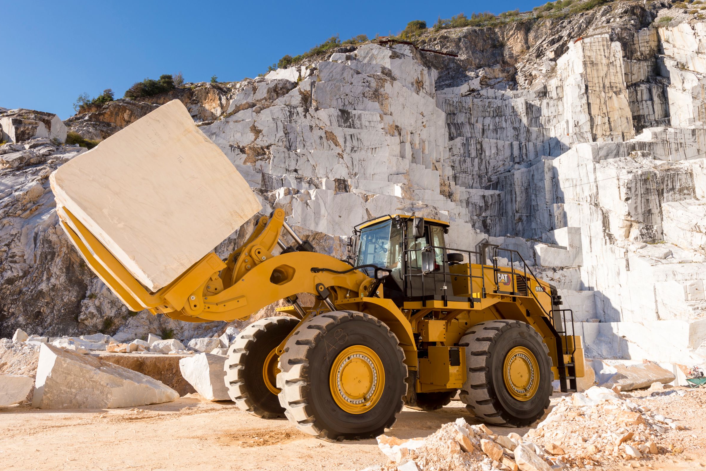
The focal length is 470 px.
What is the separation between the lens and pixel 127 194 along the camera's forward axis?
4769mm

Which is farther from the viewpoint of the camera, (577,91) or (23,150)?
(577,91)

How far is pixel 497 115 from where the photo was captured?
43925 millimetres

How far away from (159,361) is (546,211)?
31.6 metres

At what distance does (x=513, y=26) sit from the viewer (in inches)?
2121

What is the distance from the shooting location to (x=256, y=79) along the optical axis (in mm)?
37932

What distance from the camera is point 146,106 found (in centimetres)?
4392

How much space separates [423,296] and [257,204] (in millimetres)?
2988

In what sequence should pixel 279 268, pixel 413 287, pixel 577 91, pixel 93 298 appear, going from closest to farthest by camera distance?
pixel 279 268 → pixel 413 287 → pixel 93 298 → pixel 577 91

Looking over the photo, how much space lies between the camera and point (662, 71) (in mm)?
42360

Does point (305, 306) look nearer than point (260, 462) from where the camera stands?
No

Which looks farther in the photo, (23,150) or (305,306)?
(23,150)

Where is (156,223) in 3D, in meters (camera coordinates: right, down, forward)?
(-2.03, -0.13, 4.83)

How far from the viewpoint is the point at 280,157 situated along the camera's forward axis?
30.6 m

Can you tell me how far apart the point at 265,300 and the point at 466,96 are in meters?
43.7

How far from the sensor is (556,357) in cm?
887

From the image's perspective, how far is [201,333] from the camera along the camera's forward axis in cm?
2159

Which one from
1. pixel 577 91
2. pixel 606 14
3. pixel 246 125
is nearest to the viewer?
pixel 246 125

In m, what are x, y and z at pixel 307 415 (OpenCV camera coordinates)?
(-0.50, 1.97, 5.14)

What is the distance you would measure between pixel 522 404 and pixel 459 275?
2256 mm

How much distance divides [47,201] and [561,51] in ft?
152

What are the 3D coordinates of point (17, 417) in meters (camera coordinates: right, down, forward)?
(-5.03, 2.73, 7.01)

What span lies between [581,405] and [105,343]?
606 inches
